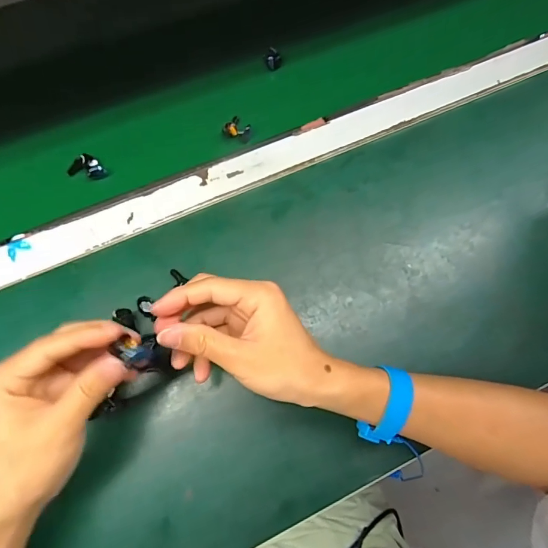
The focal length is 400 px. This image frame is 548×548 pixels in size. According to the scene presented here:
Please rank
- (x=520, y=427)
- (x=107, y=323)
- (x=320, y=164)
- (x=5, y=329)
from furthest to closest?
(x=320, y=164) → (x=5, y=329) → (x=520, y=427) → (x=107, y=323)

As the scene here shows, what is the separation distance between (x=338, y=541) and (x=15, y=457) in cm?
38.8

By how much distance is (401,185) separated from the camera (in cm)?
42.5

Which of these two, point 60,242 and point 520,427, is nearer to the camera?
point 520,427

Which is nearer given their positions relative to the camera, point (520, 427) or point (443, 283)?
point (520, 427)

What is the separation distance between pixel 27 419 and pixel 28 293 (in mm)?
164

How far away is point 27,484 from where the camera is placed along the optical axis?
240 millimetres

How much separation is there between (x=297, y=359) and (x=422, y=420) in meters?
0.12

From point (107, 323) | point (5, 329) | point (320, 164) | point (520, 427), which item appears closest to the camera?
point (107, 323)

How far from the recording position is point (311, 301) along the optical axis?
38.0 centimetres

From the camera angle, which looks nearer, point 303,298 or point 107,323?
point 107,323

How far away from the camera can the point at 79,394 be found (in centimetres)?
25.1

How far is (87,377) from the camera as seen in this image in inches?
9.95

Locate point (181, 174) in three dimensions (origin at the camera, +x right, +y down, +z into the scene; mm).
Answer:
(-98, -104, 418)

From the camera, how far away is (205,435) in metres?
0.35

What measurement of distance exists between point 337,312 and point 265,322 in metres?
0.12

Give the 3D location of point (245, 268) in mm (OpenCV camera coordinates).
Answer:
(-28, -6, 390)

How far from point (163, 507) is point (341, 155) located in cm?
37.1

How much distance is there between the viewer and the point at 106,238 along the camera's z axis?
1.282 ft

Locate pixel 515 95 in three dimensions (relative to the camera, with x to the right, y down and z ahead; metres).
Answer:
(0.273, -0.202, 0.448)

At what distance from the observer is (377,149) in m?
0.43

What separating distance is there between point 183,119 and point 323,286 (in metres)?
0.27

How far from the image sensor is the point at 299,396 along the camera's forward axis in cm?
27.4
